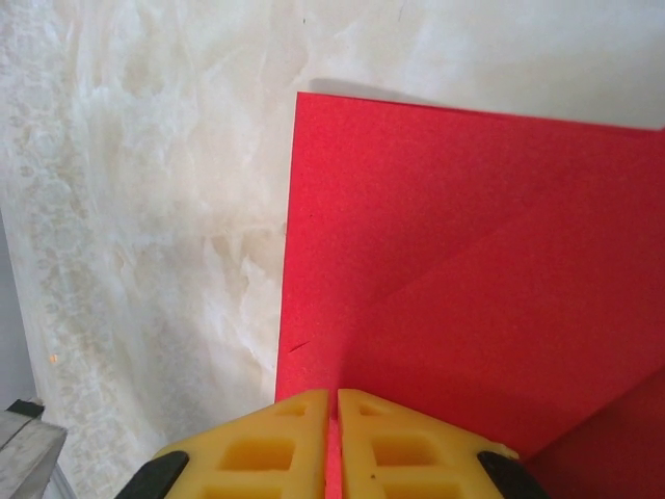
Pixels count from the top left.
range to point (42, 103):
241mm
line length point (91, 310) to the paper at (468, 239):
239mm
measured distance point (368, 148) to point (42, 103):
254mm
